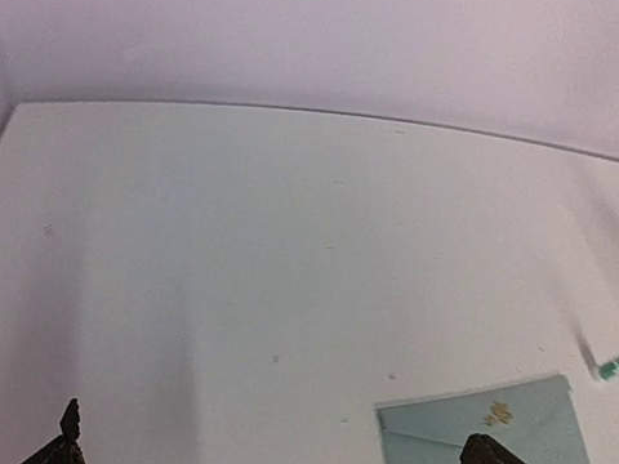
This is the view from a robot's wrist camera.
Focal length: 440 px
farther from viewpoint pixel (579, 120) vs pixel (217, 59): pixel (579, 120)
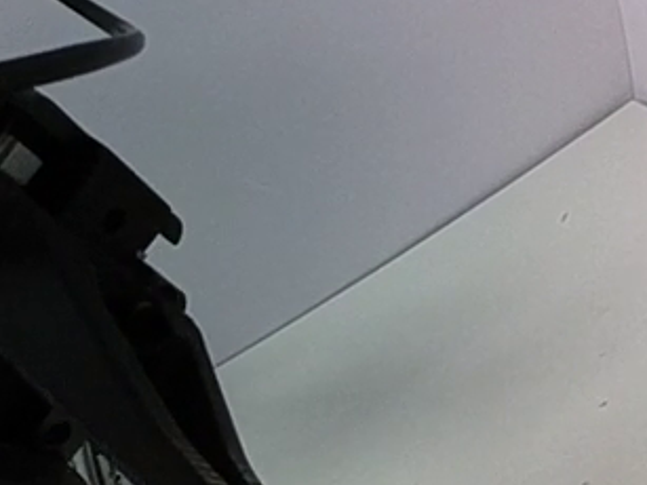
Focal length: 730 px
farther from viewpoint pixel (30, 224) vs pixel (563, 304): pixel (563, 304)
